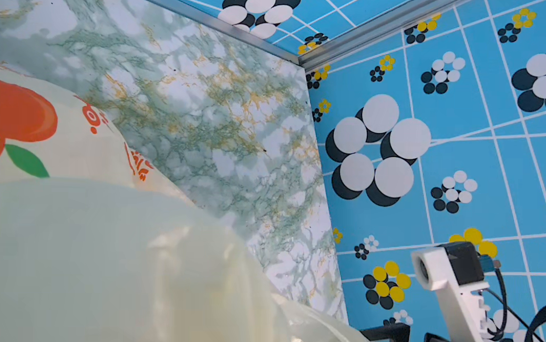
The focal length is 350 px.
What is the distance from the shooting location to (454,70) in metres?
0.688

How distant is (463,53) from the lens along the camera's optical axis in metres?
0.680

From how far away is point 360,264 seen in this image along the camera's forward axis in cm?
79.3

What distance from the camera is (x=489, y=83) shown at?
65.8 cm

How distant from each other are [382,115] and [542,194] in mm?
292

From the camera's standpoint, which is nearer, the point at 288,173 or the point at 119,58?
the point at 119,58

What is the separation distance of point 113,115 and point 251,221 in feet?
0.874

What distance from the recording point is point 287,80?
0.739 metres

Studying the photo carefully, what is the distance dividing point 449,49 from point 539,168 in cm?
24.5

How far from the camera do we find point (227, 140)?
0.559 metres

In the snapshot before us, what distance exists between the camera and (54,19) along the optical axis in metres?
0.364

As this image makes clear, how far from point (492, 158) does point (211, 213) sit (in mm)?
501

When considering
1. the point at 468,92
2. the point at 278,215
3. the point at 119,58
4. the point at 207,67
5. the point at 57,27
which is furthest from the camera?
the point at 468,92

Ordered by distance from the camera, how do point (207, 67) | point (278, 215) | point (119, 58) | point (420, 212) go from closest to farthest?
point (119, 58), point (207, 67), point (278, 215), point (420, 212)

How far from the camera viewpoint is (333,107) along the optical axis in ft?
2.712

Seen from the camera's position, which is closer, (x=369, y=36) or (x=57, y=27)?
(x=57, y=27)

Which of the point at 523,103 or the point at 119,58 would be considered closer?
the point at 119,58

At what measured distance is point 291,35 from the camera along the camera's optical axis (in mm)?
743

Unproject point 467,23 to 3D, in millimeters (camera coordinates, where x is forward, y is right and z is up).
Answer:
(674, 355, 255)

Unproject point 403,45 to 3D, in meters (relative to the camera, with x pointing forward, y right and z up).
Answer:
(0.738, 0.264, 0.242)

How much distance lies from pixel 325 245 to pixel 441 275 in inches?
16.69

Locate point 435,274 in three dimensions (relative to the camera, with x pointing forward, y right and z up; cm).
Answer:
(32.1, 13.6, -8.1)

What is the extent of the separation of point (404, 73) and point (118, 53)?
0.560m
